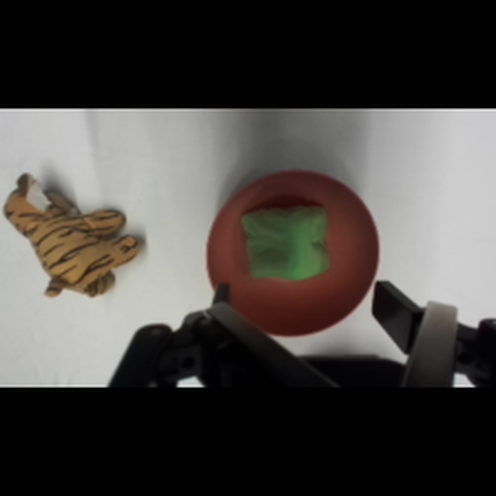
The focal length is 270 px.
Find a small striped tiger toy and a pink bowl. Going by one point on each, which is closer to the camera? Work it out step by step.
Small striped tiger toy: at (69, 238), depth ≈ 26.9 cm
Pink bowl: at (264, 304), depth ≈ 31.6 cm
Compare the depths: 26.9 < 31.6
Closer: small striped tiger toy
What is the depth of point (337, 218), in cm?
30.2
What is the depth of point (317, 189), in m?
0.284
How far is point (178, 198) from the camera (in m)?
0.316
